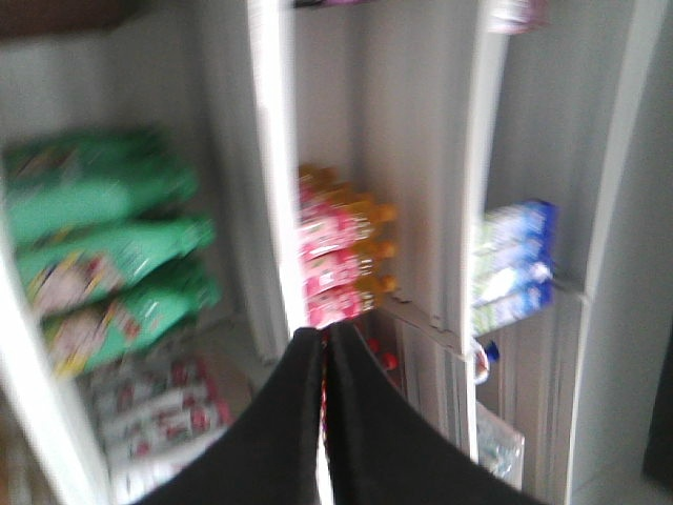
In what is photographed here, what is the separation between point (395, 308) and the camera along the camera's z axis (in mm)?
849

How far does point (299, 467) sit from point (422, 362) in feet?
2.661

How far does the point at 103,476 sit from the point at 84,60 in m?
0.579

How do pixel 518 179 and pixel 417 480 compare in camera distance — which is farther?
pixel 518 179

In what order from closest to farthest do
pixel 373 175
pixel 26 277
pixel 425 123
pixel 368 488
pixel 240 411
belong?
pixel 368 488 < pixel 26 277 < pixel 425 123 < pixel 373 175 < pixel 240 411

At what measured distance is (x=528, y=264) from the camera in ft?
2.843

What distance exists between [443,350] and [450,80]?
0.392m

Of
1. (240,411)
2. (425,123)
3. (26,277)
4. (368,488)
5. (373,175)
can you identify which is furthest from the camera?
(240,411)

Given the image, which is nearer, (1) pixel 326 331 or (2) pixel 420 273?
(1) pixel 326 331

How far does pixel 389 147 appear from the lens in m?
0.785

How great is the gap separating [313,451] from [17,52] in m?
0.800

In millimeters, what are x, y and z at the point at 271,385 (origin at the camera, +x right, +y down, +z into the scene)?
(-9, 26, 88)

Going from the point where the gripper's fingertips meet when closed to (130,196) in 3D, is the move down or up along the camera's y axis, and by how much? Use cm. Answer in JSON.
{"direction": "up", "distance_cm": 6.9}

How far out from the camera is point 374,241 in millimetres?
805

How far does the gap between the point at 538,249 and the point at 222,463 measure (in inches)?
34.83

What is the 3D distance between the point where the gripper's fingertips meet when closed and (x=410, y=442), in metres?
0.049

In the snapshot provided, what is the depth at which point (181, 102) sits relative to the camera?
811 millimetres

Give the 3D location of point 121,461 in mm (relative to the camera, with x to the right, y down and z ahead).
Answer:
(-312, 353, 814)

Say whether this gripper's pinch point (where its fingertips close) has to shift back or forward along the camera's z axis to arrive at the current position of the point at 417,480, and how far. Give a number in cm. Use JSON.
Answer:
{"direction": "back", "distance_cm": 5.8}

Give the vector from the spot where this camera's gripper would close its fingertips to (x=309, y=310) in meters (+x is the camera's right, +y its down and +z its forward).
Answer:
(-0.020, 0.083, 0.633)

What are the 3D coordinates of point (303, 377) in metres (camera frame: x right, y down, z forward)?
(-0.004, 0.025, 0.092)

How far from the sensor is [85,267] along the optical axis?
1.668 feet

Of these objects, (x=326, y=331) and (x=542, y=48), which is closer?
(x=326, y=331)

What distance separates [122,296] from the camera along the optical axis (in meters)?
0.552

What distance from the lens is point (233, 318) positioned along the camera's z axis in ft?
3.198

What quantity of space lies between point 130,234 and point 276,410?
0.490 metres

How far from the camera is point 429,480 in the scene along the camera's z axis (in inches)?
2.48
